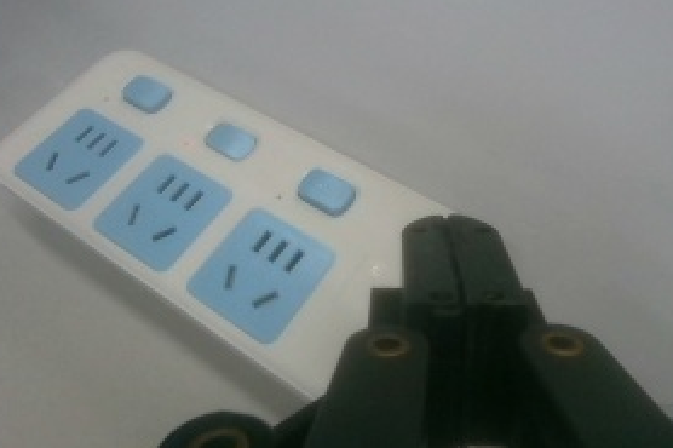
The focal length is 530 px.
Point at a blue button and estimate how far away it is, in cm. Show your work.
Location: (325, 192)
Edges: (302, 179), (350, 203)
Size in the image = √((350 − 302)² + (203 − 179)²) = 54 px
Real size ≈ 1.8 cm
Distance from the camera = focal length × real size / size in the image = 530 × 1.8 / 54 = 17.7 cm
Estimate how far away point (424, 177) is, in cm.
20.8
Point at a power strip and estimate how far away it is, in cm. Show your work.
Location: (238, 216)
Edges: (148, 287), (265, 117)
Size in the image = √((265 − 148)² + (287 − 117)²) = 206 px
Real size ≈ 6.9 cm
Distance from the camera = focal length × real size / size in the image = 530 × 6.9 / 206 = 17.8 cm
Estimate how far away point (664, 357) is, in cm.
17.3
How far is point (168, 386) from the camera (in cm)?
17.3
